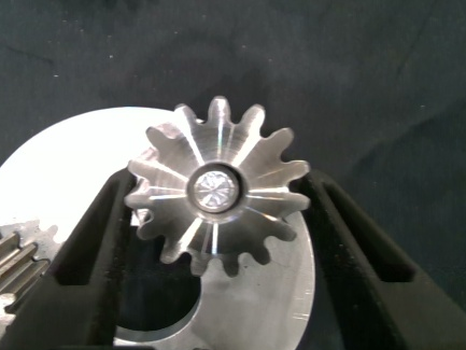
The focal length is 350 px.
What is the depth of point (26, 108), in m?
0.132
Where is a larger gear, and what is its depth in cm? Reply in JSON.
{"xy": [213, 198], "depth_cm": 9.6}
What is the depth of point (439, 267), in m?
0.136
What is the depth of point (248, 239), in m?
0.095
